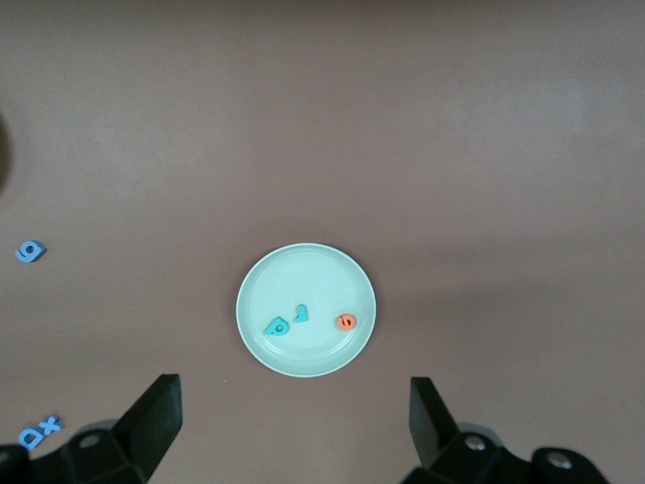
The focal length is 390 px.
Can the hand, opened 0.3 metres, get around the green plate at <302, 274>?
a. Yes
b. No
a
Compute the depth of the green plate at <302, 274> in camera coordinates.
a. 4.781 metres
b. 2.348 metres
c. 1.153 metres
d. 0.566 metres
d
